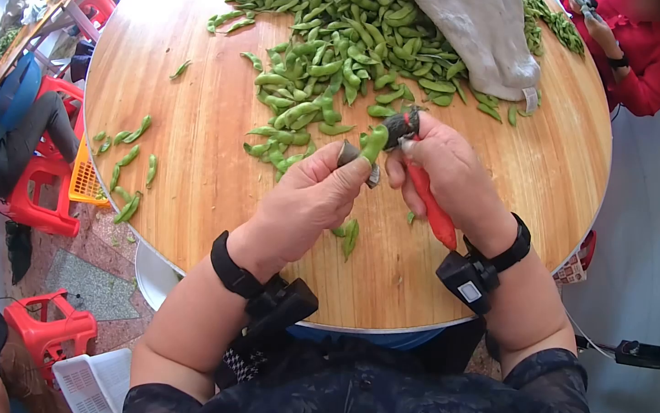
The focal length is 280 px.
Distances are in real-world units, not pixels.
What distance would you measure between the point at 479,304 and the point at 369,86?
0.28 meters

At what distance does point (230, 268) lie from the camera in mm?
231

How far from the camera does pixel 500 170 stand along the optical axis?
321mm

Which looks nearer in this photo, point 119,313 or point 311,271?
point 311,271

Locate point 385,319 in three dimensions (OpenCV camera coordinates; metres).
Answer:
(0.061, 0.123, 0.285)

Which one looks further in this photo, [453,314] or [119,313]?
[119,313]

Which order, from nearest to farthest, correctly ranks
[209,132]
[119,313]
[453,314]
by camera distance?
[453,314] → [209,132] → [119,313]

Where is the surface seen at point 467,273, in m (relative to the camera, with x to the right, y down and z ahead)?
(0.121, 0.058, 0.220)

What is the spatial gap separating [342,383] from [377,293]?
4.08 inches

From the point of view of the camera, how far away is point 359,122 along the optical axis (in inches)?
12.75

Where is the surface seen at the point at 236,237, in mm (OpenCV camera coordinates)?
(-77, 26, 223)

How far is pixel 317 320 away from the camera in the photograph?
0.28 m

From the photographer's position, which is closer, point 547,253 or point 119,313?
point 547,253

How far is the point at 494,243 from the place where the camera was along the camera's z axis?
0.21 metres

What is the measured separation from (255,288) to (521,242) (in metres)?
0.25

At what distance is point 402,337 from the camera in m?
0.41

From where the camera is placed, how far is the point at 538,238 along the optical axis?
30.5 cm

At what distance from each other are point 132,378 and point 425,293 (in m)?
0.34

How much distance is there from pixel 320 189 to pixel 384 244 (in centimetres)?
12.1

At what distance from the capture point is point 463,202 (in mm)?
197

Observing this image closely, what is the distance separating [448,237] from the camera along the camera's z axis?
24.5cm

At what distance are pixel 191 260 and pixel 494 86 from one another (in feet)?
1.50

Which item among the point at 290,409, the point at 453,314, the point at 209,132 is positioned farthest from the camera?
the point at 209,132
